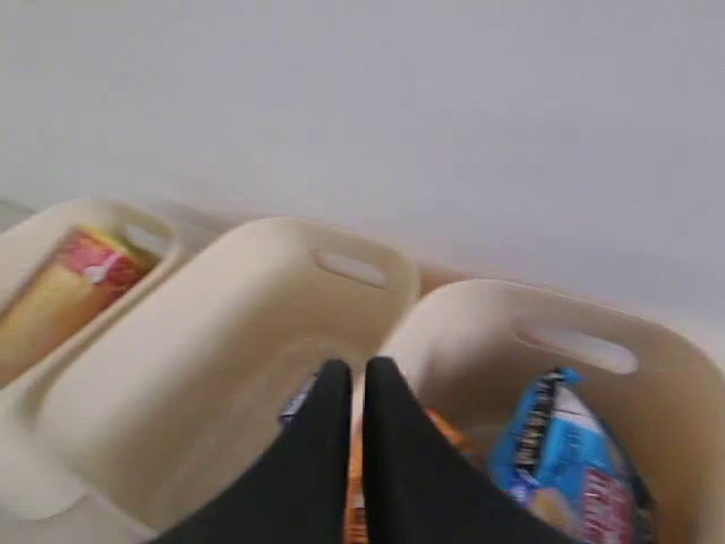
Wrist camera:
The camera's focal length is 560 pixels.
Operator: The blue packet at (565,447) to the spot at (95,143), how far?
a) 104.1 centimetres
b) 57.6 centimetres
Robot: b)
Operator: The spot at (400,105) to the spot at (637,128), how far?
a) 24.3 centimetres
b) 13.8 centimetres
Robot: b)
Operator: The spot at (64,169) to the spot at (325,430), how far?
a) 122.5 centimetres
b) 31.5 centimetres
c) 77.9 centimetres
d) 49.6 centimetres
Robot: c)
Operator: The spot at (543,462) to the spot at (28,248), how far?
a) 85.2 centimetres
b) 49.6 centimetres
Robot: b)
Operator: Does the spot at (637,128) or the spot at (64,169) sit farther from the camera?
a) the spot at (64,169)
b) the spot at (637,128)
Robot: a)
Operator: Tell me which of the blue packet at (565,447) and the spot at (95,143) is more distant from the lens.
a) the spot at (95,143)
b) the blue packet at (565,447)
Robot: a)
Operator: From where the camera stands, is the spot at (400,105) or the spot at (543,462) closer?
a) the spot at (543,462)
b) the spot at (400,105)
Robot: a)
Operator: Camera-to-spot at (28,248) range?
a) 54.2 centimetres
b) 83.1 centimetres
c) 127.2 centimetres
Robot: a)
